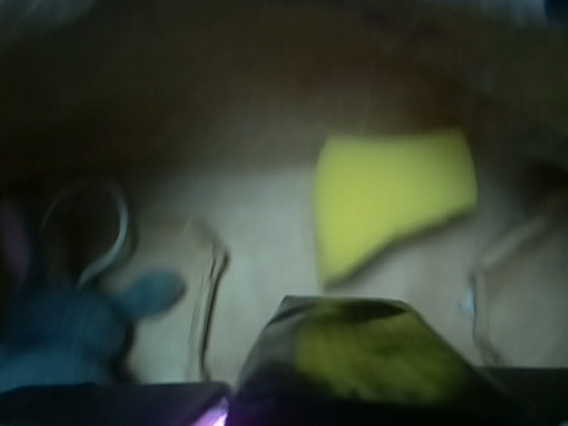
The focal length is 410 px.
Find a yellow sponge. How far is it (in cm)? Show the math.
Location: (393, 194)
Opposite edges: (314, 212), (476, 201)
Apparent size = √((476 − 314)² + (212 − 201)²) = 162 px
Actual size ≈ 5.1 cm
Distance from the camera = focal length × actual size ÷ apparent size = 410 × 5.1 ÷ 162 = 12.9 cm
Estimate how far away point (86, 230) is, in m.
0.144
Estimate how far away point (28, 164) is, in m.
0.136
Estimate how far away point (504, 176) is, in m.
0.151
